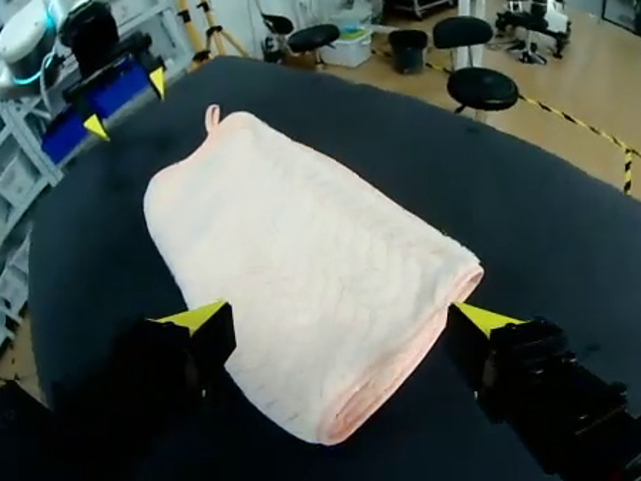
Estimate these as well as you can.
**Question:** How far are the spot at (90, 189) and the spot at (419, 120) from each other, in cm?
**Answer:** approximately 63.2 cm

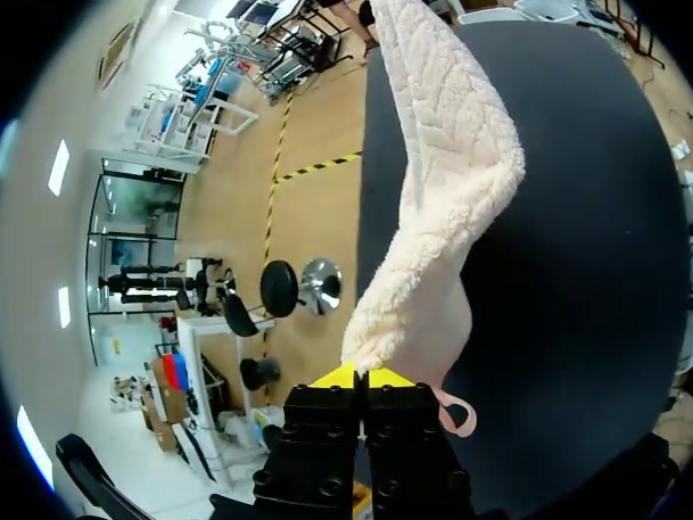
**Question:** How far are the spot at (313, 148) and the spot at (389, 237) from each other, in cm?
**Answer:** approximately 147.3 cm

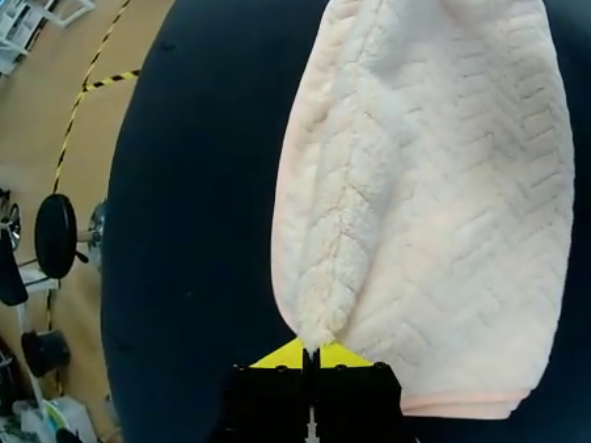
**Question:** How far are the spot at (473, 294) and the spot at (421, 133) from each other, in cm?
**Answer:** approximately 9.4 cm

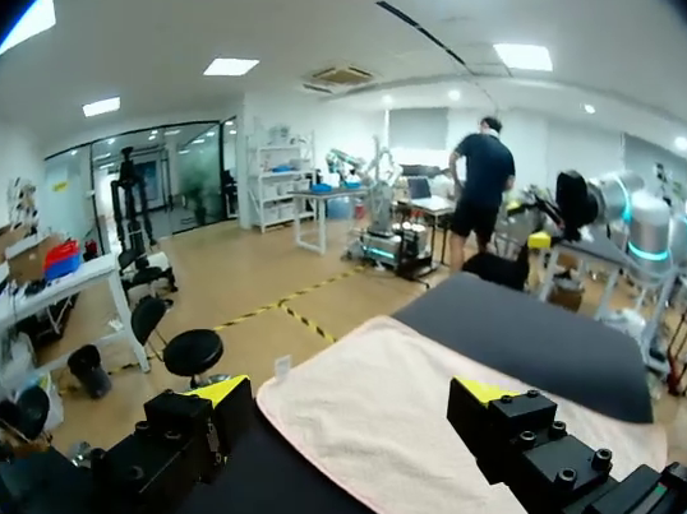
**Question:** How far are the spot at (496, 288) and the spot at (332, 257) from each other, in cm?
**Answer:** approximately 230.8 cm

